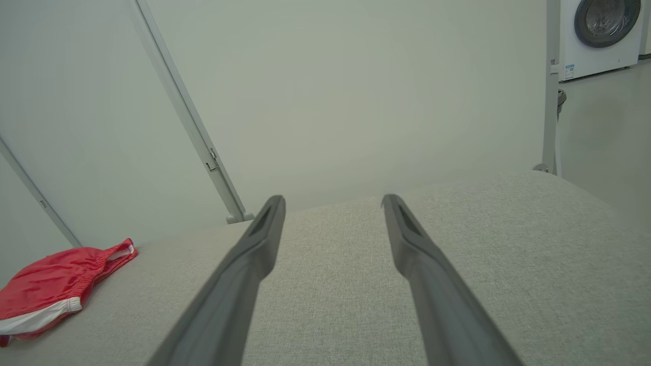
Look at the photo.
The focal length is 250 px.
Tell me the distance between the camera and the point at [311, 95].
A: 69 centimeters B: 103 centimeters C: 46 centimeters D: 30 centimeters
A
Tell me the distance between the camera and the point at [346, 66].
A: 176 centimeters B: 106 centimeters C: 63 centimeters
C
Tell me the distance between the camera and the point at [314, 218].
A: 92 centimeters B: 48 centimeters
B
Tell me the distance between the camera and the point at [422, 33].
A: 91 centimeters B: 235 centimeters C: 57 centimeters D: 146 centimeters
C
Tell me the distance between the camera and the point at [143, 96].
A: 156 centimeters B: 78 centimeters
B
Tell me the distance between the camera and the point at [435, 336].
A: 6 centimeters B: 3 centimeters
A
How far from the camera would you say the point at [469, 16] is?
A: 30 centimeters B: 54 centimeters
B
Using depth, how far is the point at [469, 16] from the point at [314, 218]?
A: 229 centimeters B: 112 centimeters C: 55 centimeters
C
